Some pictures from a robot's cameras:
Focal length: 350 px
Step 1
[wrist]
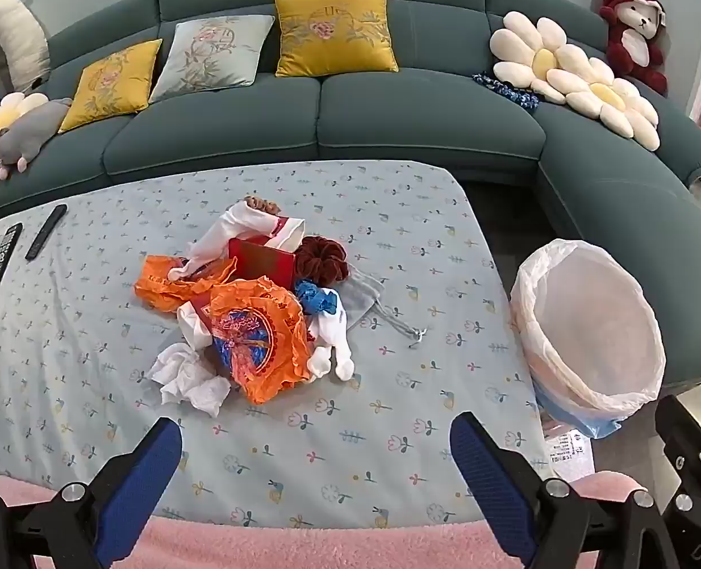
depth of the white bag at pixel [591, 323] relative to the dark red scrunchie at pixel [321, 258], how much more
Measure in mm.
71 millimeters
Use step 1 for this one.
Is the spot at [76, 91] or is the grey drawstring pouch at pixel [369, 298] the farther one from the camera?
the spot at [76, 91]
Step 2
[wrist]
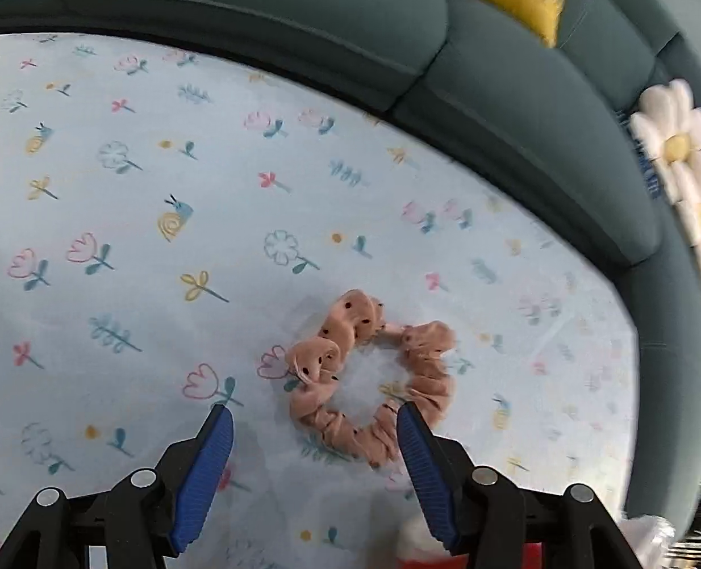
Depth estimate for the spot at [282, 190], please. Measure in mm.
165 millimeters
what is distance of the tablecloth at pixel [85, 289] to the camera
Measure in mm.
114 millimeters
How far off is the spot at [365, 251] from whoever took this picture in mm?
173 millimeters
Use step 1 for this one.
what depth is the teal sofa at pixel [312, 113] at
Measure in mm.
940 millimeters
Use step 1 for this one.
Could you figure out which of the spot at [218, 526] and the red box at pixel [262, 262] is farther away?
the red box at pixel [262, 262]
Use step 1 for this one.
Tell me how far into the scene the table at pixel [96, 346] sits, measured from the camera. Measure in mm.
363 millimeters
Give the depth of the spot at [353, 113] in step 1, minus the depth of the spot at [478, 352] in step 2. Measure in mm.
743 millimeters
